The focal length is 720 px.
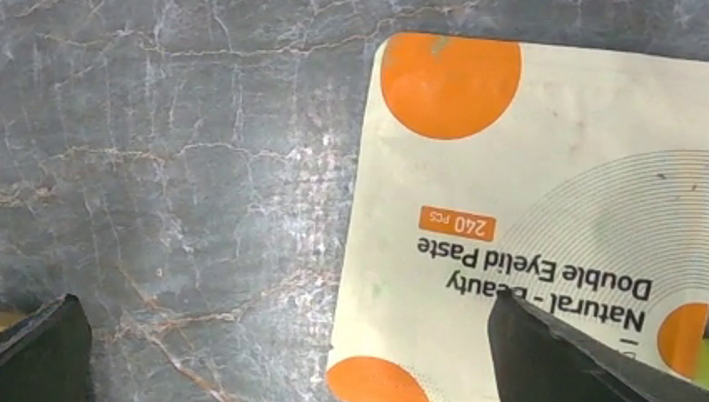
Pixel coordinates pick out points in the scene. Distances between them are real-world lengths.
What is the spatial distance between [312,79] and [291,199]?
3.7cm

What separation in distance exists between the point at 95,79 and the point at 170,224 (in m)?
0.06

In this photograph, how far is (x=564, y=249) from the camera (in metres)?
0.20

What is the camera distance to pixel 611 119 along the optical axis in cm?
19.5

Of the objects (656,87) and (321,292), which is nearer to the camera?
(656,87)

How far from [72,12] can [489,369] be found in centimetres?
18.1

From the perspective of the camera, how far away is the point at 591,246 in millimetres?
198

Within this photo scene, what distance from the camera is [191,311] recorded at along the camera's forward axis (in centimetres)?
24.0

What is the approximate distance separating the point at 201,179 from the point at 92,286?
60 mm

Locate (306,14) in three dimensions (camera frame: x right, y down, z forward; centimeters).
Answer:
(-1.5, -5.6, 21.9)

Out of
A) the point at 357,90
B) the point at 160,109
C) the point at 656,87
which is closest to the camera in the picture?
the point at 656,87

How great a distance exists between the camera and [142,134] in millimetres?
240

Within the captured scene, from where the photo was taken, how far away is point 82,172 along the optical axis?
249 mm

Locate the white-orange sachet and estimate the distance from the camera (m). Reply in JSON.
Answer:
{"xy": [559, 216], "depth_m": 0.200}

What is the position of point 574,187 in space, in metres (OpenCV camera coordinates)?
(0.058, -0.003, 0.199)

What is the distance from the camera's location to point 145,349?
0.25m

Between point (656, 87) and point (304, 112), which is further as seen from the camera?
point (304, 112)

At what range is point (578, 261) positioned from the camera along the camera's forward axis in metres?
0.20
